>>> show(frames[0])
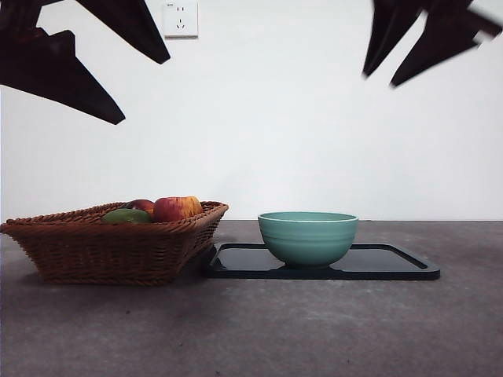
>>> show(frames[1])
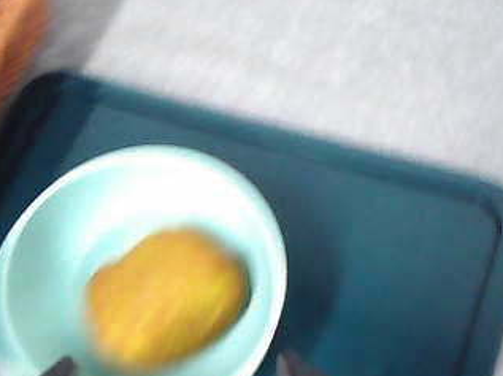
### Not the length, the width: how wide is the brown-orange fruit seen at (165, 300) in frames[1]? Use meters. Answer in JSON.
{"estimate_m": 0.052}

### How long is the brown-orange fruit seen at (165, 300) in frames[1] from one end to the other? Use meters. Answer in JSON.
{"estimate_m": 0.073}

